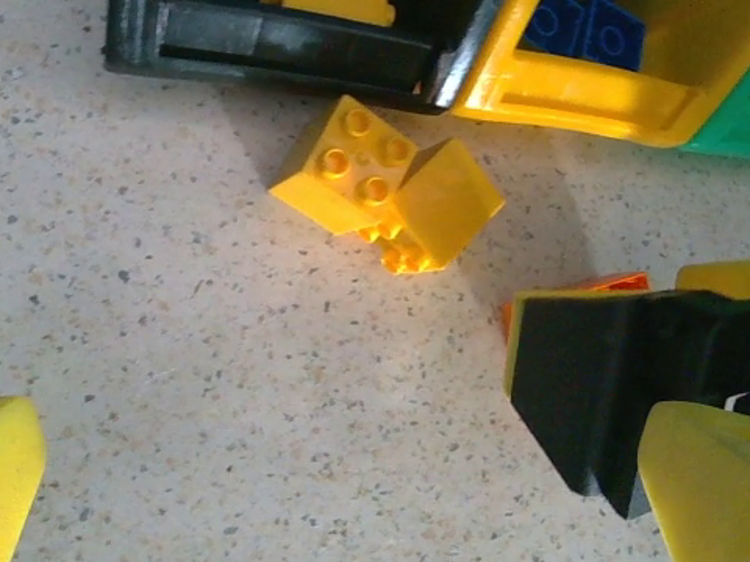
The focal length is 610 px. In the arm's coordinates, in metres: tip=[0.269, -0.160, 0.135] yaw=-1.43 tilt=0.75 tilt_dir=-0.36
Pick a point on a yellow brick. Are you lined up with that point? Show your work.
Yellow brick: pixel (347, 163)
Spot straight below the gripper: (189, 366)
Error right in the image ≈ 0.038 m
Error up in the image ≈ 0.064 m
Image right, in the arm's axes = (cos(yaw), sin(yaw)) = (cos(-1.43), sin(-1.43)) = (0.140, -0.990)
Image up, in the arm's axes = (-sin(yaw), cos(yaw)) = (0.990, 0.140)
Move = error right × image right + error up × image up = 0.038 × (0.140, -0.990) + 0.064 × (0.990, 0.140) = (0.069, -0.029) m
Goal = tip + move = (0.269, -0.160) + (0.069, -0.029) = (0.338, -0.189) m
Length of the move = √(0.069² + (-0.029)²) = 0.075 m
Lined up (within 0.02 m)? 0.075 ≥ 0.02, so no
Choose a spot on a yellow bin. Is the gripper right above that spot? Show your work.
Yellow bin: pixel (714, 2)
Spot straight below the gripper: (189, 366)
Error right in the image ≈ 0.194 m
Error up in the image ≈ 0.144 m
Image right, in the arm's axes = (cos(yaw), sin(yaw)) = (cos(-1.43), sin(-1.43)) = (0.140, -0.990)
Image up, in the arm's axes = (-sin(yaw), cos(yaw)) = (0.990, 0.140)
Move = error right × image right + error up × image up = 0.194 × (0.140, -0.990) + 0.144 × (0.990, 0.140) = (0.170, -0.172) m
Goal = tip + move = (0.269, -0.160) + (0.170, -0.172) = (0.439, -0.332) m
Length of the move = √(0.170² + (-0.172)²) = 0.242 m
Lined up (within 0.02 m)? 0.242 ≥ 0.02, so no
